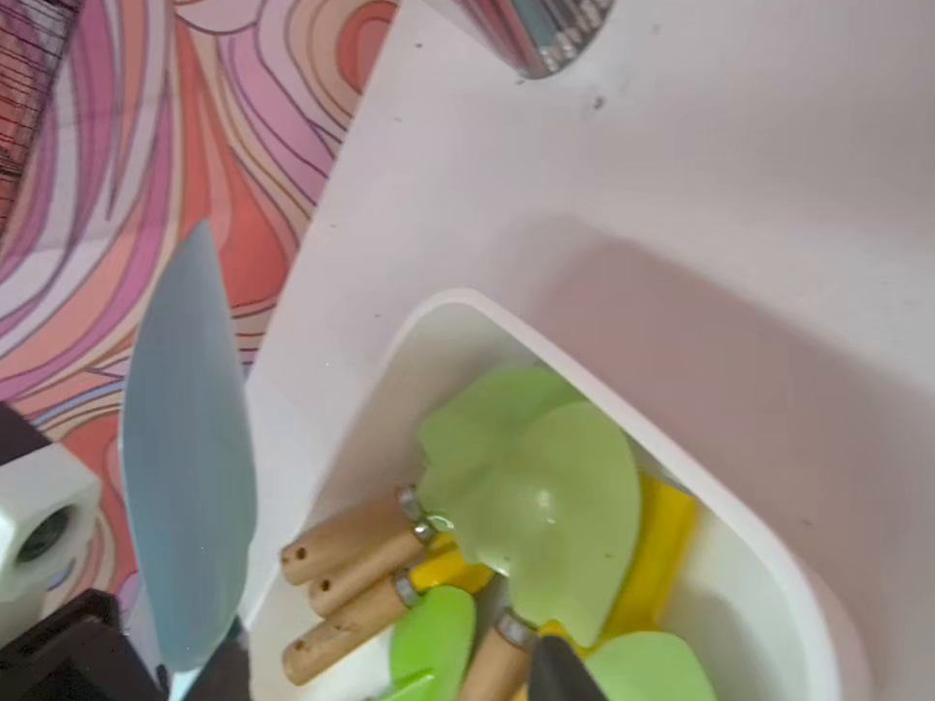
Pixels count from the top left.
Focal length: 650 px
Relative to the end effector, the shovel at [433, 637] falls on the right.
The shovel at [433, 637] lies ahead of the gripper tips, along the gripper axis, by 17.4cm.
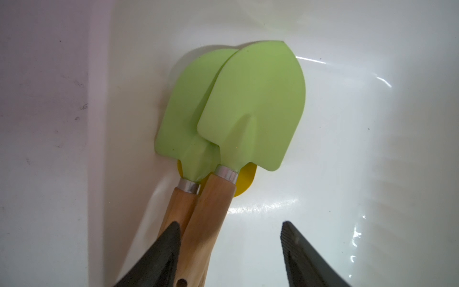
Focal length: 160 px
Relative to the end effector, the handle at [211, 209] falls on the left.
The shovel at [252, 112] lies ahead of the gripper tips, along the gripper axis, by 5.7cm.
